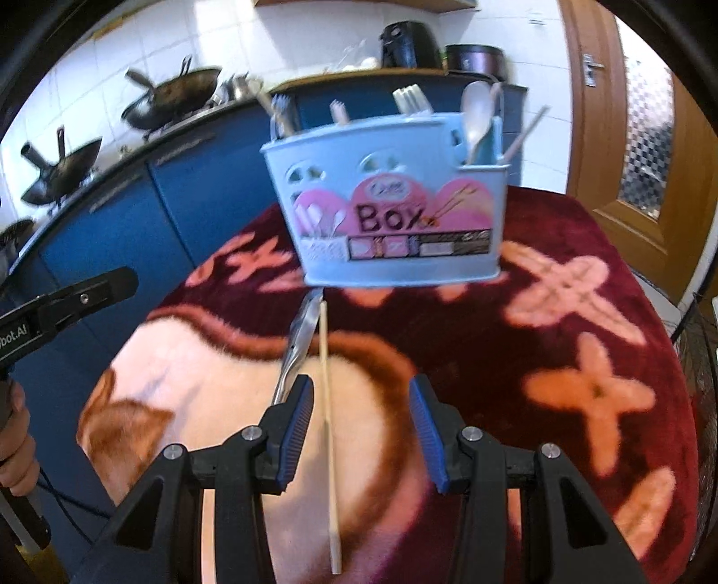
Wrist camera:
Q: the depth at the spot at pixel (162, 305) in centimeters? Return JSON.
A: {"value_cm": 29}
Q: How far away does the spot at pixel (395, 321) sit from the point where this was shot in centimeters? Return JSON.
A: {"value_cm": 20}
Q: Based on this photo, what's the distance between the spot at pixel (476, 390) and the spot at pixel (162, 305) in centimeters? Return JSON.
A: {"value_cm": 35}
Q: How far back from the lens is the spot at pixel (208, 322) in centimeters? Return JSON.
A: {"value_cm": 24}
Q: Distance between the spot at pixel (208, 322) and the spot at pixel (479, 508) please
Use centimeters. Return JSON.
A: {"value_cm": 26}
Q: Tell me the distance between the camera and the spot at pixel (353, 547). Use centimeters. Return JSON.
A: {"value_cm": 10}
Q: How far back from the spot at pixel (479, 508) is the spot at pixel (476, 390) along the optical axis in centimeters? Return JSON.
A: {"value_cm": 10}
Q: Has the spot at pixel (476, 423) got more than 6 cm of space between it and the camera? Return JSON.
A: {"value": true}
